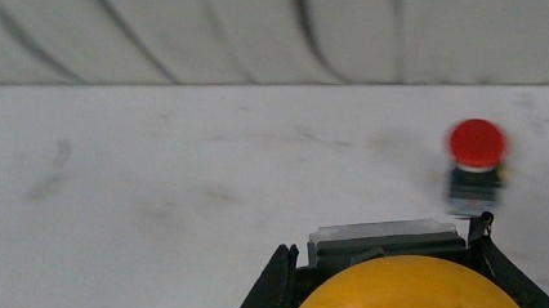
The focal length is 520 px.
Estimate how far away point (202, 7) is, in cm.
39.7
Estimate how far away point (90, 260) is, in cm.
41.1
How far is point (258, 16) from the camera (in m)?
0.393
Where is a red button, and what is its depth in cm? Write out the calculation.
Location: (477, 139)
Opposite edges: (449, 144), (505, 144)
Span in the image = 505 - 449 = 56 px
Real span ≈ 3.5 cm
Depth = focal length × real span / span in the image = 520 × 3.5 / 56 = 32.5 cm
